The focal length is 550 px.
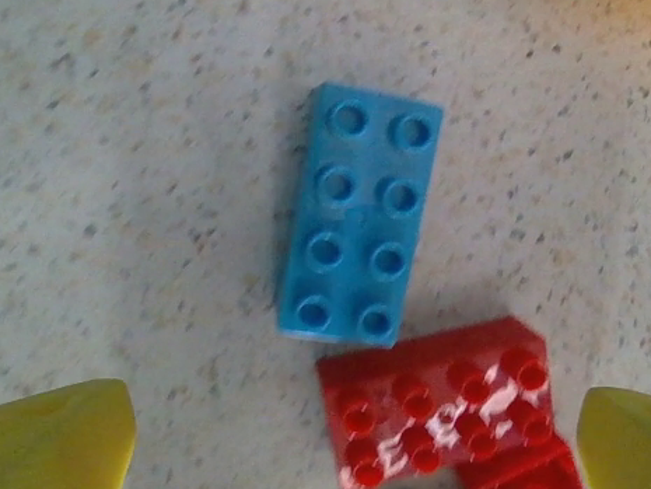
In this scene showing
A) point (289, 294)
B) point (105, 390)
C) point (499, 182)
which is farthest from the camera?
point (499, 182)

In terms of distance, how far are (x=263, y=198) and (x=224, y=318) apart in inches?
1.42

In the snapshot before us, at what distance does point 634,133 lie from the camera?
161mm

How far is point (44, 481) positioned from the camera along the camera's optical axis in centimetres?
7.2

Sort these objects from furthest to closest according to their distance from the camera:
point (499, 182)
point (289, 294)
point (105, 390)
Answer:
point (499, 182) > point (289, 294) > point (105, 390)

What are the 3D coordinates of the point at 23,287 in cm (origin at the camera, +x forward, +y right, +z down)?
(14.9, -8.1, 1.1)

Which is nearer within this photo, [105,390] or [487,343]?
[105,390]

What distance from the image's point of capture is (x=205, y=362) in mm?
159

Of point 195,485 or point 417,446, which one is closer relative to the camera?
point 417,446

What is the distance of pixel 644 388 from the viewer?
7.07 inches

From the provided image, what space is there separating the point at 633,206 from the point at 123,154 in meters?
0.151

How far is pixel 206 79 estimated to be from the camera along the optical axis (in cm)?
14.3

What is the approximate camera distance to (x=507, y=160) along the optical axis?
6.20 inches

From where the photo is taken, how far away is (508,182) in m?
0.159

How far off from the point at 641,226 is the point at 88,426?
16.2 centimetres

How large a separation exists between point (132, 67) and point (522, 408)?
0.139 metres

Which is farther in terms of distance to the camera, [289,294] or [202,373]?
[202,373]

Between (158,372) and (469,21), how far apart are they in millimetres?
132

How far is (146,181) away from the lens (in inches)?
5.77

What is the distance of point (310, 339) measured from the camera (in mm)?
161

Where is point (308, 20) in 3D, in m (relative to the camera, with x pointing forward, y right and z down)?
(0.143, -0.004, -0.060)

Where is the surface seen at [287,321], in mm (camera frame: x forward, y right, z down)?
(139, -9, 19)

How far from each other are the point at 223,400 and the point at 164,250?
0.155 ft
